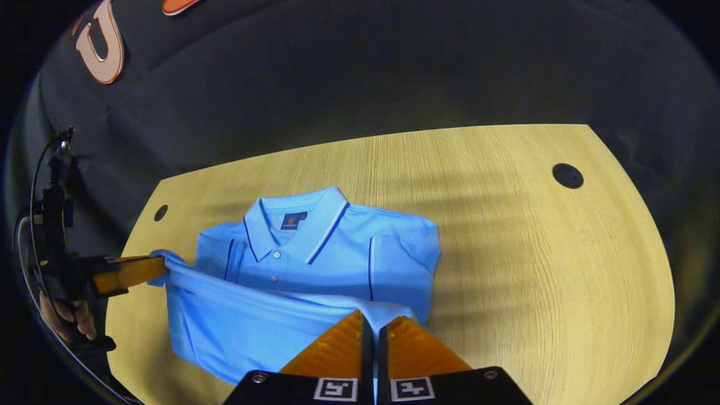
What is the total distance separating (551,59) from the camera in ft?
0.69

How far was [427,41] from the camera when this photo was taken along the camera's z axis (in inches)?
9.32

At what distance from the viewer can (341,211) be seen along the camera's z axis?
1.050 feet

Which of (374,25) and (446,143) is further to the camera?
(446,143)

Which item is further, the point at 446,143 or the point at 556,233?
the point at 446,143

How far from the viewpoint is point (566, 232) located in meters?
0.22

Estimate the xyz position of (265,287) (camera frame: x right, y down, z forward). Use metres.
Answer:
(-0.116, 0.117, 0.276)

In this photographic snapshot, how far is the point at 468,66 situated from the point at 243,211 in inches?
16.45

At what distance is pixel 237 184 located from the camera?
43.9 cm

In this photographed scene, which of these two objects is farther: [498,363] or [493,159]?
[493,159]

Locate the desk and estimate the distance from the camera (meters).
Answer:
(540, 282), 0.198 meters

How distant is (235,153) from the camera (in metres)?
0.47

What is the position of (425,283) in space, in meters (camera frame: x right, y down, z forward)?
(0.064, 0.092, 0.232)

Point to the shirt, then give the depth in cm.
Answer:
[305,258], 28.8 cm

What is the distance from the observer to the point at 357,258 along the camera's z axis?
275 mm

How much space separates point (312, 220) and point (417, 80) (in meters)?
0.26

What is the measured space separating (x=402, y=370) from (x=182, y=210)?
0.54 m

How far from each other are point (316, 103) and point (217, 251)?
11.48 inches

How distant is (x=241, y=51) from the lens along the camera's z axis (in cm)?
25.2
